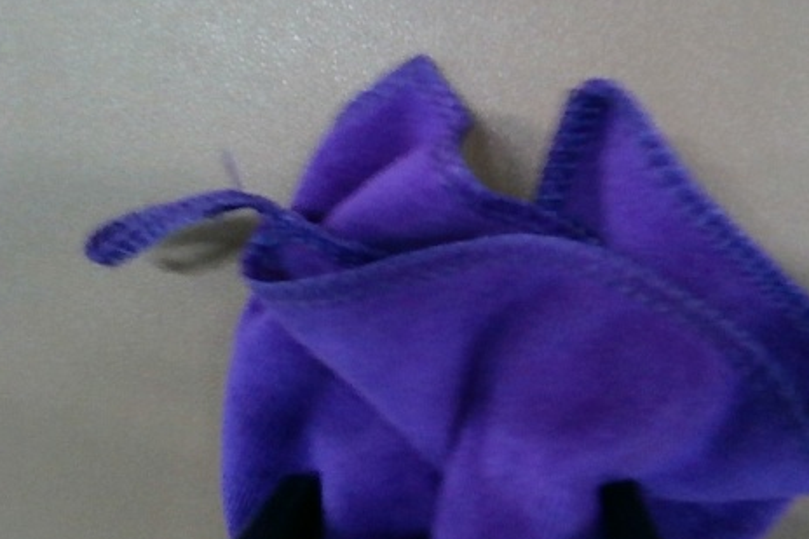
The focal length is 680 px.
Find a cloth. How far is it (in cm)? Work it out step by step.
Location: (476, 354)
Edge pixels: (226, 512), (741, 233)
Span in the image = sqrt((741 - 226)**2 + (512 - 233)**2) = 586 px
Physical span ~ 12.2 cm
Depth = focal length * physical span / span in the image = 680 * 12.2 / 586 = 14.2 cm
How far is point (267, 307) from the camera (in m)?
0.127
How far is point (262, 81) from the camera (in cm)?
15.1
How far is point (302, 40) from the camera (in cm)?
15.0
